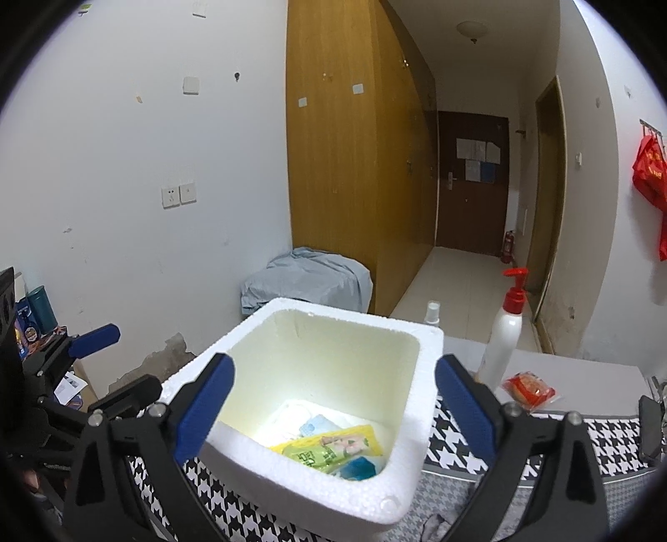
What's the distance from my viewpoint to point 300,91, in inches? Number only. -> 48.2
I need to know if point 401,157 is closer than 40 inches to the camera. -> no
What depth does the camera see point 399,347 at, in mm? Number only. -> 219
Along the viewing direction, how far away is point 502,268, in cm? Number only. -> 279.2
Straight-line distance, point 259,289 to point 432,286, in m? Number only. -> 1.767
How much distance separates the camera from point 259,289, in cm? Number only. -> 126.2
